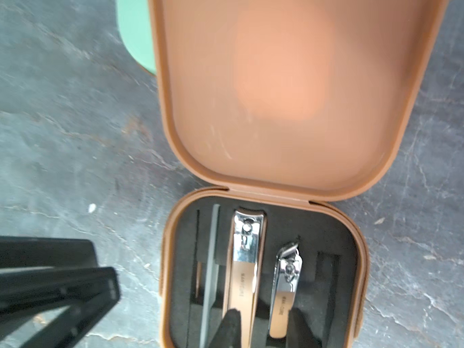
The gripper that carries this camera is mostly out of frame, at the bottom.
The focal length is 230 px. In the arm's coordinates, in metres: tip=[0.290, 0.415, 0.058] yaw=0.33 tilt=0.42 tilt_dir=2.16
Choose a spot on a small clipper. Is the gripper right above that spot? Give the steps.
Small clipper: pixel (289, 260)
Spot straight below the gripper: (273, 292)
Gap right in the picture ≈ 0.008 m
Gap up in the picture ≈ 0.017 m
Picture right, in the arm's axes = (cos(yaw), sin(yaw)) = (cos(0.33), sin(0.33)) = (0.946, 0.324)
Picture up, in the arm's axes = (-sin(yaw), cos(yaw)) = (-0.324, 0.946)
Move = gap right × picture right + gap up × picture up = 0.008 × (0.946, 0.324) + 0.017 × (-0.324, 0.946) = (0.002, 0.019) m
Goal = tip + move = (0.290, 0.415) + (0.002, 0.019) = (0.292, 0.434) m
Length of the move = √(0.002² + 0.019²) = 0.019 m
Lined up (within 0.02 m)? 0.019 < 0.02, so yes
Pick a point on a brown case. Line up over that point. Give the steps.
Brown case: pixel (289, 81)
Spot straight below the gripper: (273, 292)
Gap right in the picture ≈ 0.007 m
Gap up in the picture ≈ 0.098 m
Picture right, in the arm's axes = (cos(yaw), sin(yaw)) = (cos(0.33), sin(0.33)) = (0.946, 0.324)
Picture up, in the arm's axes = (-sin(yaw), cos(yaw)) = (-0.324, 0.946)
Move = gap right × picture right + gap up × picture up = 0.007 × (0.946, 0.324) + 0.098 × (-0.324, 0.946) = (-0.025, 0.095) m
Goal = tip + move = (0.290, 0.415) + (-0.025, 0.095) = (0.265, 0.510) m
Length of the move = √((-0.025)² + 0.095²) = 0.098 m
Lined up before the move (within 0.02 m)? 0.098 ≥ 0.02, so no
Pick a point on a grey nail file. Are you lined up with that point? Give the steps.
Grey nail file: pixel (212, 269)
Spot straight below the gripper: (273, 292)
Gap right in the picture ≈ -0.034 m
Gap up in the picture ≈ 0.012 m
Picture right, in the arm's axes = (cos(yaw), sin(yaw)) = (cos(0.33), sin(0.33)) = (0.946, 0.324)
Picture up, in the arm's axes = (-sin(yaw), cos(yaw)) = (-0.324, 0.946)
Move = gap right × picture right + gap up × picture up = -0.034 × (0.946, 0.324) + 0.012 × (-0.324, 0.946) = (-0.036, 0.000) m
Goal = tip + move = (0.290, 0.415) + (-0.036, 0.000) = (0.254, 0.415) m
Length of the move = √((-0.036)² + 0.000²) = 0.036 m
Lined up (within 0.02 m)? 0.036 ≥ 0.02, so no
